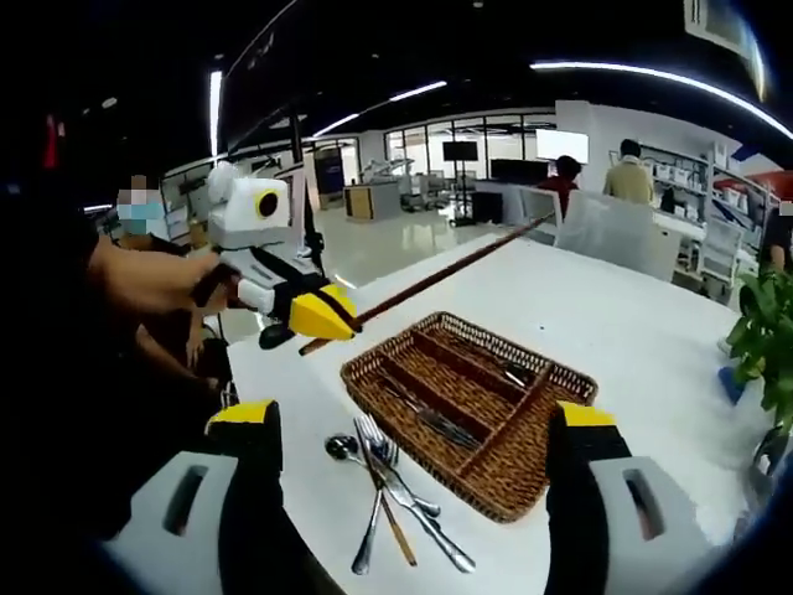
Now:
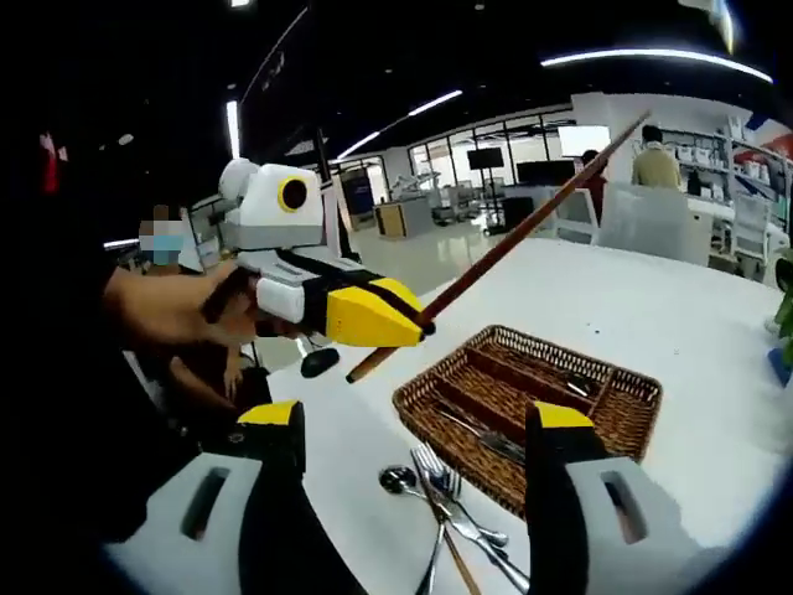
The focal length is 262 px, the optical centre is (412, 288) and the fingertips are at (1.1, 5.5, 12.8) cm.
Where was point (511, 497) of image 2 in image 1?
[443, 470]
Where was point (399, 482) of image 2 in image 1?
[343, 449]
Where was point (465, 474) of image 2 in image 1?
[402, 445]
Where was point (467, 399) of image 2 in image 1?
[410, 378]
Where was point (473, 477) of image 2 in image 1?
[410, 449]
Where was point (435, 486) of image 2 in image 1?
[375, 454]
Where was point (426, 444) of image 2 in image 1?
[369, 415]
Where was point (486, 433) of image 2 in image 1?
[425, 410]
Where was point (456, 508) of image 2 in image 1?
[393, 476]
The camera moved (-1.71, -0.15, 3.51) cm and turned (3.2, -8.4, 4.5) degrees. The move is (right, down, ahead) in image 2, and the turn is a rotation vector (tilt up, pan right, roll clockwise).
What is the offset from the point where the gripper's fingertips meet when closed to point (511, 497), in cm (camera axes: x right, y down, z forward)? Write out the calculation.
Same point in image 1: (443, 470)
Lens distortion: too large to triangulate
Depth ≈ 19.2 cm
Right of the camera ≈ 10.3 cm
Down from the camera ≈ 21.8 cm
Offset = (right, down, depth) - fingertips = (10.3, 21.8, 19.2) - (1.1, 5.5, 12.8) = (9.2, 16.3, 6.4) cm
Would the fingertips close on that exact spot? no
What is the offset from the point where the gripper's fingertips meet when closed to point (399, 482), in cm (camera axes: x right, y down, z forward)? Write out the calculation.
Same point in image 1: (343, 449)
Lens distortion: too large to triangulate
Depth ≈ 27.0 cm
Right of the camera ≈ -1.7 cm
Down from the camera ≈ 25.3 cm
Offset = (right, down, depth) - fingertips = (-1.7, 25.3, 27.0) - (1.1, 5.5, 12.8) = (-2.8, 19.8, 14.2) cm
Would the fingertips close on that exact spot? no
